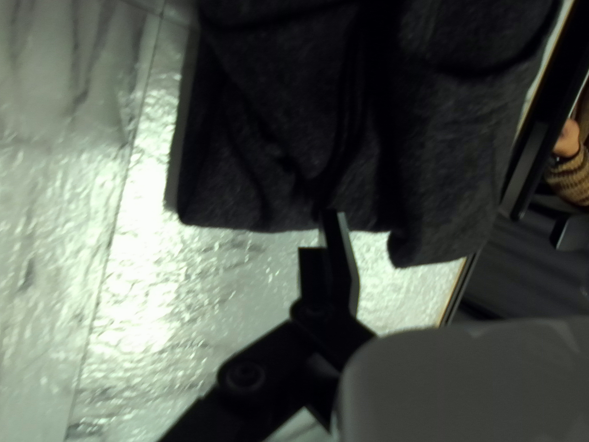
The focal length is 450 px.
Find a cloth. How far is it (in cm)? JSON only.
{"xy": [358, 95], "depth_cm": 17.5}
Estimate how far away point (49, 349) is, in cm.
19.3
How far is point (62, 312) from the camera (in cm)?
19.0
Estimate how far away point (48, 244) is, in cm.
17.6
